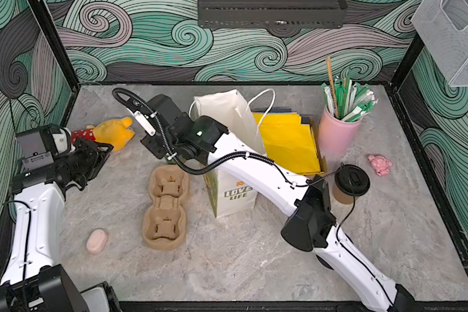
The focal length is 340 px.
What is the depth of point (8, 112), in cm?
90.2
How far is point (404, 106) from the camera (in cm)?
123.5
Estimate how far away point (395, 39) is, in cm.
113.5
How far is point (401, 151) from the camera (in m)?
1.047
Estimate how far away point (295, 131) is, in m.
1.046
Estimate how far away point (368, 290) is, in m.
0.631
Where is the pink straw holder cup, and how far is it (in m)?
(337, 136), 1.016 m
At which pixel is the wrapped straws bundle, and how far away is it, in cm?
(348, 100), 96.3 cm
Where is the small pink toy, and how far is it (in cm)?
(381, 165), 97.4 cm
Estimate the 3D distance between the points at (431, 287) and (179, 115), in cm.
72.3
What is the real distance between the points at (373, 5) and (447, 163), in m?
0.523
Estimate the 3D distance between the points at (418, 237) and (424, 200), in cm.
12.3
